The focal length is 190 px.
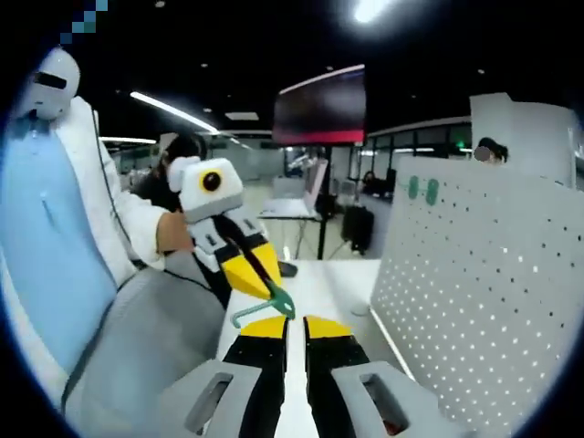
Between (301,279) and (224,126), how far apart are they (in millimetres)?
5993

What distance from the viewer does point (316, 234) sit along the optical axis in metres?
3.200

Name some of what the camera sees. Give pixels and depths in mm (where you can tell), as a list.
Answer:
- dark ceiling [438,55]
- dark monitor [321,108]: 704 mm
- white tabletop [333,278]: 583 mm

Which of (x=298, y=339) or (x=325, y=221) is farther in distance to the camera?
(x=325, y=221)

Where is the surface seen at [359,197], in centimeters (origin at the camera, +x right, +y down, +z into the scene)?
(103.3, -46.0, 299.8)

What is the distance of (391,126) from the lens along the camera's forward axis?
13.131ft

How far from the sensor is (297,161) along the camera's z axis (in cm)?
474.9

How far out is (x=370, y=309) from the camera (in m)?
0.439

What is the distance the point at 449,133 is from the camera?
8.261 ft

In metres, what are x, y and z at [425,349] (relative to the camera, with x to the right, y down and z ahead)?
(0.220, 0.210, 0.219)

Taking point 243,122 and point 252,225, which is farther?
point 243,122

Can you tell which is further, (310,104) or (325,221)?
(325,221)

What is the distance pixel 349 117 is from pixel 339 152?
4.708 m

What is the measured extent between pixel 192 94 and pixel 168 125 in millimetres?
2033

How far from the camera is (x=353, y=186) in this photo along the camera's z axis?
4.654 metres

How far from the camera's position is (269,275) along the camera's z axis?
0.500ft

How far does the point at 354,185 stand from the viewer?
465.2 cm

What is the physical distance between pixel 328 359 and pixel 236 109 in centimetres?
528.1
